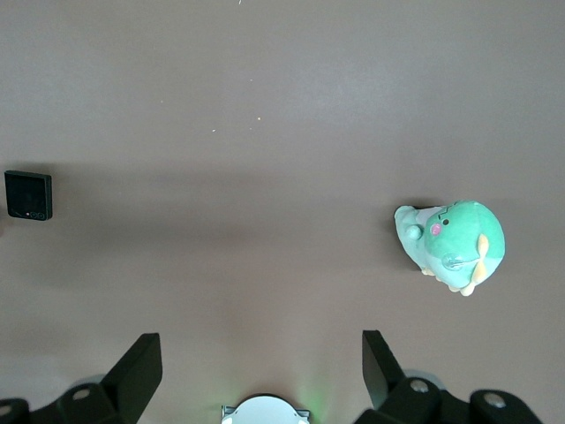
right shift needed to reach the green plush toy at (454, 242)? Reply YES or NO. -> YES
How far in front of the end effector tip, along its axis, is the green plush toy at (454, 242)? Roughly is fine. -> ~11 in
